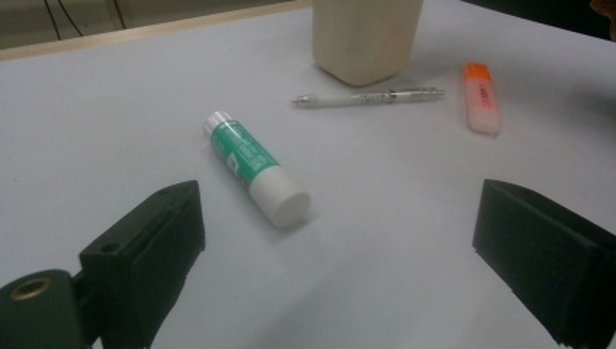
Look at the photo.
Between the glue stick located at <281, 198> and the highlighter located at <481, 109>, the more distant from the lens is the highlighter.
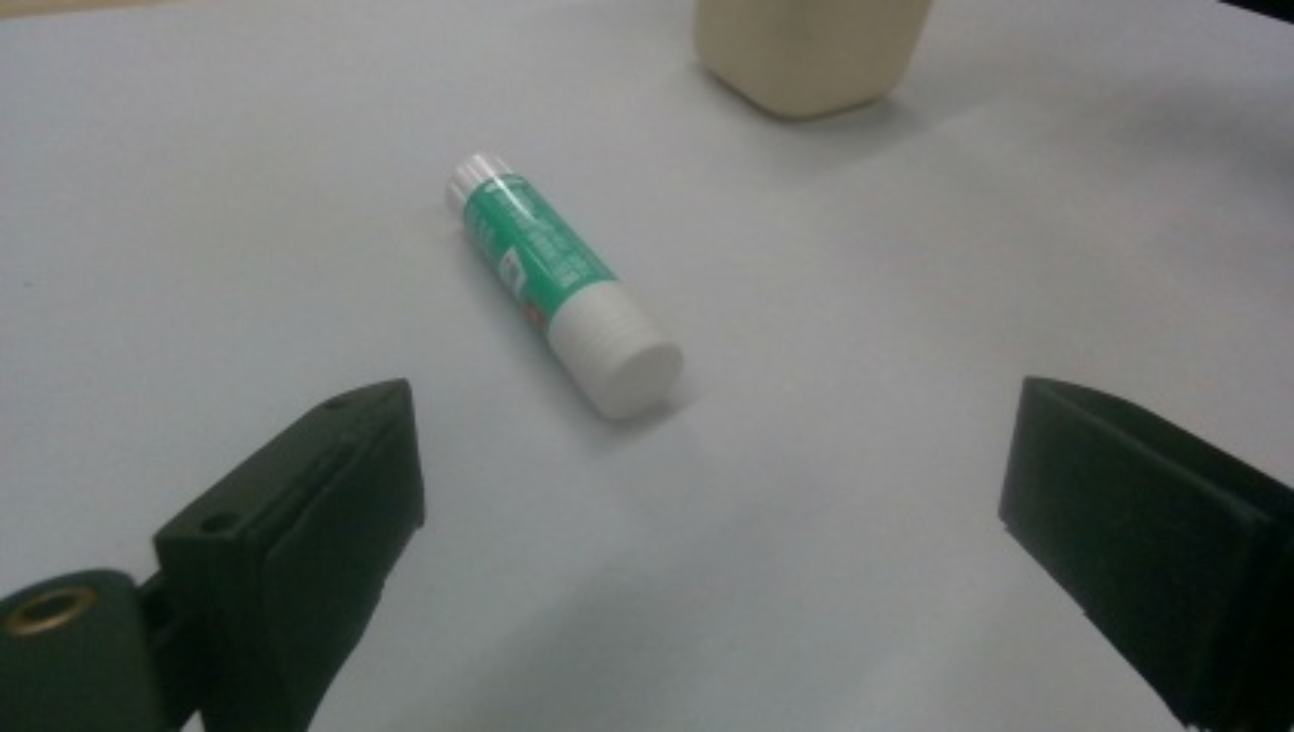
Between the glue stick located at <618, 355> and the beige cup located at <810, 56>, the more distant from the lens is the beige cup.
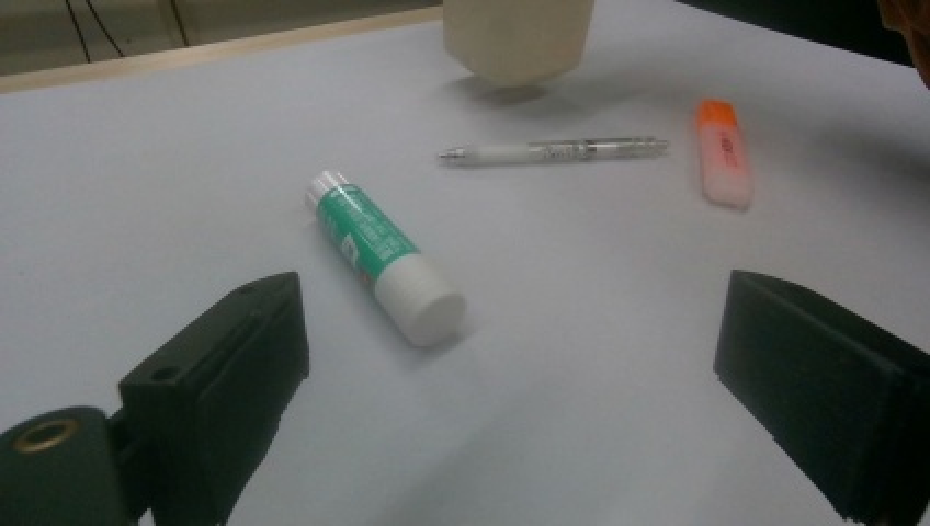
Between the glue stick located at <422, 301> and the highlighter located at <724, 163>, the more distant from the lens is the highlighter.
